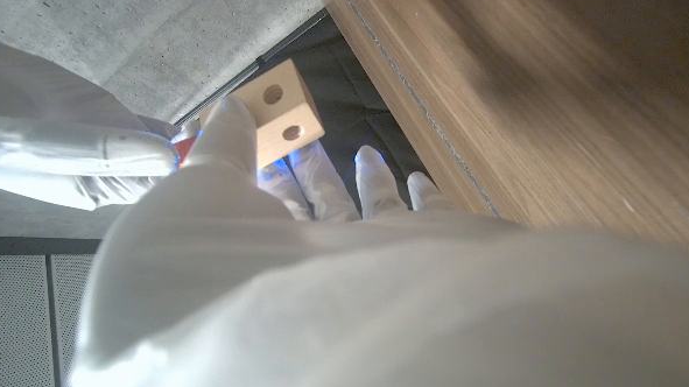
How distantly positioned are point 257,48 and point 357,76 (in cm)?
40.7

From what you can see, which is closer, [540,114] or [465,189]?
[540,114]

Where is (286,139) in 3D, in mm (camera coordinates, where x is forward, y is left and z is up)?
(138, 31, 27)

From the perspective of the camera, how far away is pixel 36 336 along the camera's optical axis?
99.5cm

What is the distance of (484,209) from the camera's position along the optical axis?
35.3cm

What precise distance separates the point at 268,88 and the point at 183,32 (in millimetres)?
849

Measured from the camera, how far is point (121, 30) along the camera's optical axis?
2.242 ft

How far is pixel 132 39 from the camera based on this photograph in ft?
2.33

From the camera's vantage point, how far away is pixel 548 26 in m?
0.12

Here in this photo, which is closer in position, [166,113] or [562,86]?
[562,86]

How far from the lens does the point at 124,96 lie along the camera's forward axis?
2.704 feet

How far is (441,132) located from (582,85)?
0.24 m

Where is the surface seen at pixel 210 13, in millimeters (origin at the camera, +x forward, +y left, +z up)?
(754, 392, 483)

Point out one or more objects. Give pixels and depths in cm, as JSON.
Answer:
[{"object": "block", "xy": [278, 113], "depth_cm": 13.1}]

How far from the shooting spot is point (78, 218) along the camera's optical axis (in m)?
1.19

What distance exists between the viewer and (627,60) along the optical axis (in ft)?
0.33

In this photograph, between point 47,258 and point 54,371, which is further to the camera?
point 47,258

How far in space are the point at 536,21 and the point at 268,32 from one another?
3.040 ft
